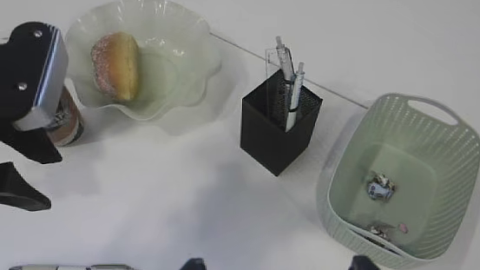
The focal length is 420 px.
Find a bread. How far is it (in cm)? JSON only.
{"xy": [117, 64], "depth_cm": 58.4}
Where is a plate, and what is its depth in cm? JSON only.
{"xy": [142, 57], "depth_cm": 66.7}
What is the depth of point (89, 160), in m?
0.580
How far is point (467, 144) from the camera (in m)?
0.553
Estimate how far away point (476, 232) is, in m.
0.578
